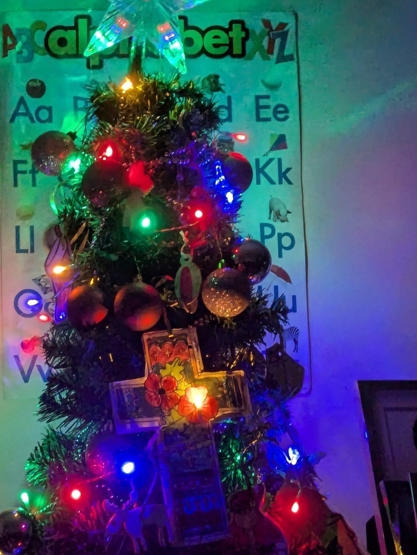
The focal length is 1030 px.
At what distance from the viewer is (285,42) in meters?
2.39

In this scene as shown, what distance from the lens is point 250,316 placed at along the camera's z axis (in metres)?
1.87

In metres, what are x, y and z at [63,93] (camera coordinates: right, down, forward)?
(-0.33, -0.41, 2.30)

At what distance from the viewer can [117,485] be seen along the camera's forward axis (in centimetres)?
176

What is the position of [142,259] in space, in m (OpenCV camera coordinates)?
(-0.12, -0.03, 1.81)

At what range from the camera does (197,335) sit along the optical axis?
1.81 meters

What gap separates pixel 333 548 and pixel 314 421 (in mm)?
516

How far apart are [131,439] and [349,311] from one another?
75 cm

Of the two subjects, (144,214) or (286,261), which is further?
(286,261)

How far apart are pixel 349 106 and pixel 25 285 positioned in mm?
850

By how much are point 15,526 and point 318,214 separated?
1.00 m

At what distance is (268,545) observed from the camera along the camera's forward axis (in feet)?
5.56

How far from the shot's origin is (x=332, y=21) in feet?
7.92

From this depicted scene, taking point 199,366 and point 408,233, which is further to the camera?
point 408,233

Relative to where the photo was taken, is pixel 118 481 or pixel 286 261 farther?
pixel 286 261

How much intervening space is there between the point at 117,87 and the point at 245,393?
63cm

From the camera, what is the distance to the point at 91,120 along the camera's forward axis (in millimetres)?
2099

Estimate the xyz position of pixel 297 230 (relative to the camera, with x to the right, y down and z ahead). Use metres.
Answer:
(0.20, -0.11, 2.34)

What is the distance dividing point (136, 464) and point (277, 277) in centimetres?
66

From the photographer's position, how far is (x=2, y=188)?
228cm

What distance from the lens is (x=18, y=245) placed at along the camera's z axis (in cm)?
225
